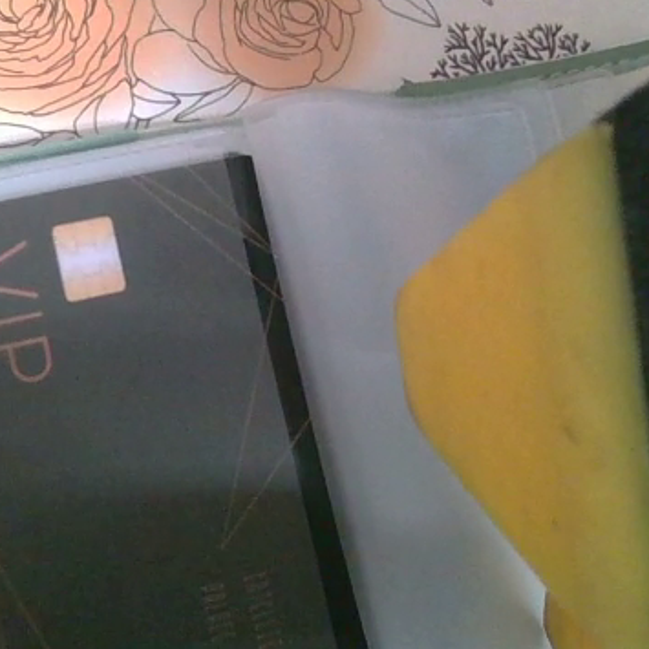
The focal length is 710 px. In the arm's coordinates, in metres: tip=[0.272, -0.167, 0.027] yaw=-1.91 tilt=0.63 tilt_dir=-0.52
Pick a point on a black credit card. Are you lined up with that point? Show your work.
Black credit card: at (152, 582)
Where the gripper would land if it went straight down: (244, 571)
Gap right in the picture ≈ -0.013 m
Gap up in the picture ≈ -0.001 m
Picture right, in the arm's axes = (cos(yaw), sin(yaw)) = (cos(-1.91), sin(-1.91)) = (-0.333, -0.943)
Picture up, in the arm's axes = (-sin(yaw), cos(yaw)) = (0.943, -0.333)
Move = gap right × picture right + gap up × picture up = -0.013 × (-0.333, -0.943) + (-0.001) × (0.943, -0.333) = (0.003, 0.013) m
New position = tip + move = (0.272, -0.167) + (0.003, 0.013) = (0.275, -0.154) m
Distance to move = √(0.003² + 0.013²) = 0.013 m
Lined up (within 0.02 m)? 0.013 < 0.02, so yes
